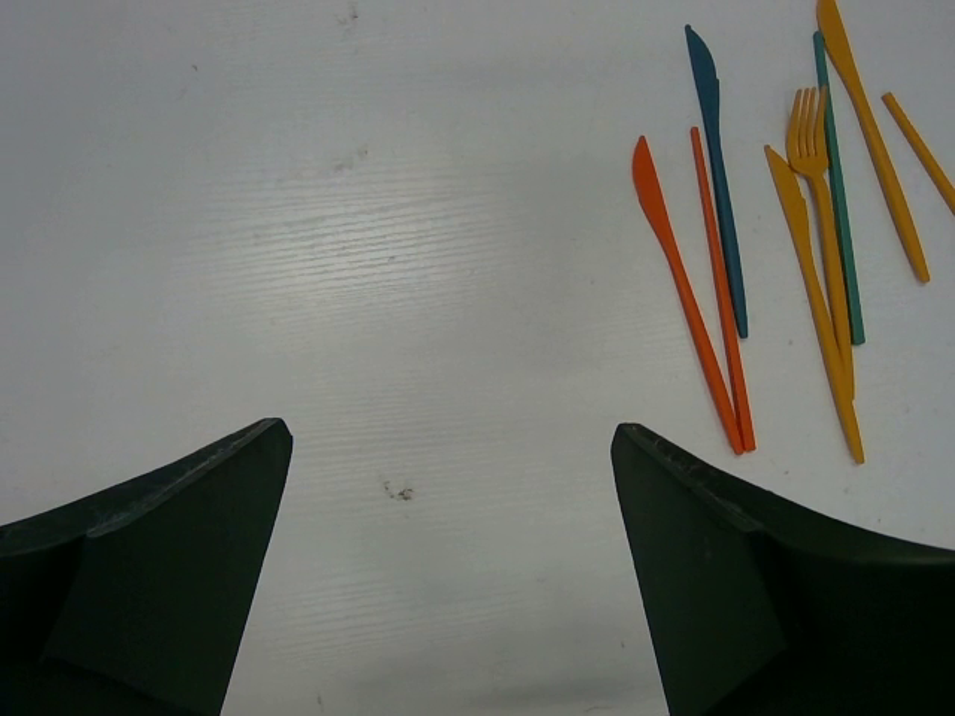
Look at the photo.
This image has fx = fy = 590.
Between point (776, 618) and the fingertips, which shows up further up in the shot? The fingertips
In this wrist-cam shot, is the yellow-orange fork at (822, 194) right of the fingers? Yes
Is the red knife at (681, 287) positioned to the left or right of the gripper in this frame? Right
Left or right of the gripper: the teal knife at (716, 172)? Right
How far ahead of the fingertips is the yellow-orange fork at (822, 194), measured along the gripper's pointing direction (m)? 0.206 m
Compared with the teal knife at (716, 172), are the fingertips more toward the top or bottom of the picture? Bottom
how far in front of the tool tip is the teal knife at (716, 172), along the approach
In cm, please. 21.4 cm
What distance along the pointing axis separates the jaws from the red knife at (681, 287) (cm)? 15.9 cm
